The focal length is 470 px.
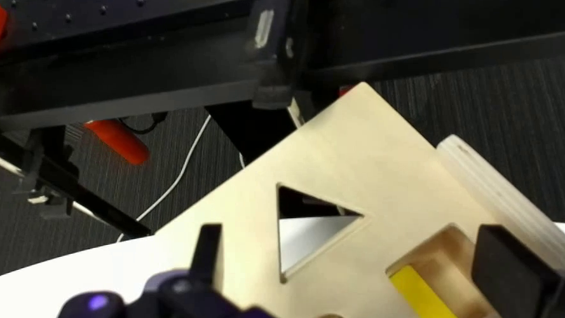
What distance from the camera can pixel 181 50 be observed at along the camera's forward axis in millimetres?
256

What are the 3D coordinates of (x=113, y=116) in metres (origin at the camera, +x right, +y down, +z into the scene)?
(-0.098, -0.025, 0.266)

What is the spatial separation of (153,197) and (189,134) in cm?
21.9

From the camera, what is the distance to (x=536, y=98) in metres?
1.137

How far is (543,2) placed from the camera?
20.6 centimetres

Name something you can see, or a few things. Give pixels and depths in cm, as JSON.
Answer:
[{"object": "lid", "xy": [356, 143], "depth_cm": 20.3}]

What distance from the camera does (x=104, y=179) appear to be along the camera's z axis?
1.429 meters

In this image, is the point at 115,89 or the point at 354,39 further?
the point at 115,89

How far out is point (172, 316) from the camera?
10.8 centimetres

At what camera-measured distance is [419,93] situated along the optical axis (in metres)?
1.236

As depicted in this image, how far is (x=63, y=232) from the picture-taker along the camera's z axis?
4.516 feet

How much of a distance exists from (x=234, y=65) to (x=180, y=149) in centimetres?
118.9

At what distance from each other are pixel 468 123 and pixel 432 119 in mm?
82

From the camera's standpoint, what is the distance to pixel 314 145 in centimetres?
20.7

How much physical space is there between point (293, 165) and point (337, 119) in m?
0.029

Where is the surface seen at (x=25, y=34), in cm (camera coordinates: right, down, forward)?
(-15.9, -7.7, 28.5)

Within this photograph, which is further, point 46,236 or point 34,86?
point 46,236

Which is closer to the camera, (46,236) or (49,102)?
(49,102)
